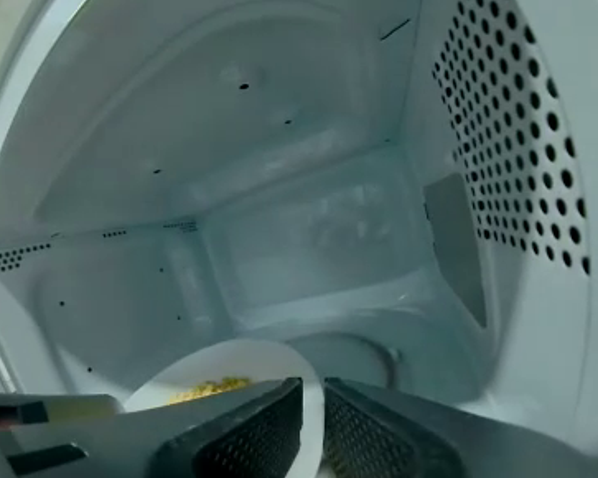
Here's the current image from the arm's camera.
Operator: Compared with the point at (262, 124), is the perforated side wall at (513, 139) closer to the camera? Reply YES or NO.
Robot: YES
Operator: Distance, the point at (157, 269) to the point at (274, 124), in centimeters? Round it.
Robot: roughly 23cm
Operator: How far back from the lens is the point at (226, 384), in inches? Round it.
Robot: I'd say 5in.
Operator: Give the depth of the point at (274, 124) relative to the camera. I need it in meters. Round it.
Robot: It's roughly 0.18m from the lens.
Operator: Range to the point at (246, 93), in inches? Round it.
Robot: Estimated at 5in.
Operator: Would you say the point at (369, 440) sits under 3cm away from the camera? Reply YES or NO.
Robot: NO
